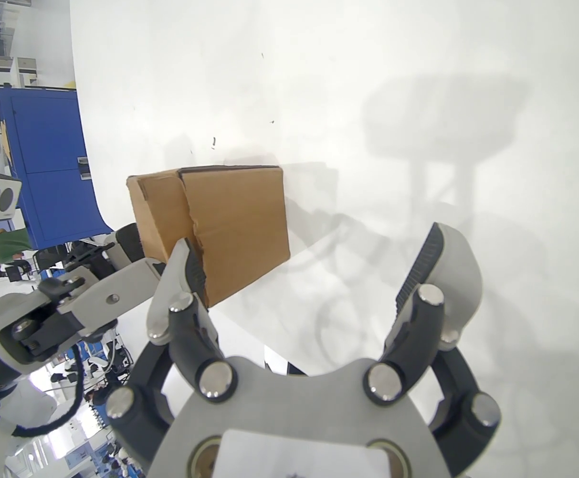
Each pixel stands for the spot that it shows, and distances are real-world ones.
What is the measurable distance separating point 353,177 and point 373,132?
30mm

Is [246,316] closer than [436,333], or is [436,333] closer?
[436,333]

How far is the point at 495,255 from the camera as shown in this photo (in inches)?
4.47

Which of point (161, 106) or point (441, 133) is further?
point (161, 106)

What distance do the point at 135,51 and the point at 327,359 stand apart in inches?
16.69

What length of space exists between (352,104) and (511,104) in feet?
0.256

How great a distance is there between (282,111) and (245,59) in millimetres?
57

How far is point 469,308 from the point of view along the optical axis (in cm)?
7.4

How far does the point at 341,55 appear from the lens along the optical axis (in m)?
0.128

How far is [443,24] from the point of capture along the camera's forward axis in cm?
9.6

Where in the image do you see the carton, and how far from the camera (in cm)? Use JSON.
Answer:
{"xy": [243, 214], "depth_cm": 14.7}

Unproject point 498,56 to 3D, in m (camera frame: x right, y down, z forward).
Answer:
(0.095, -0.083, 0.088)

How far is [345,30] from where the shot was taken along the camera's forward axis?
122 mm

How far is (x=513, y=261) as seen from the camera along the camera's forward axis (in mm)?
110

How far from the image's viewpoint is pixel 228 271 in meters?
0.146

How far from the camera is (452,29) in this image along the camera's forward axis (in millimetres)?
95

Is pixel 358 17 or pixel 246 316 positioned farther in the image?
pixel 246 316

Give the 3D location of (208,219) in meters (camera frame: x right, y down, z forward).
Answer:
(-0.044, -0.011, 0.127)
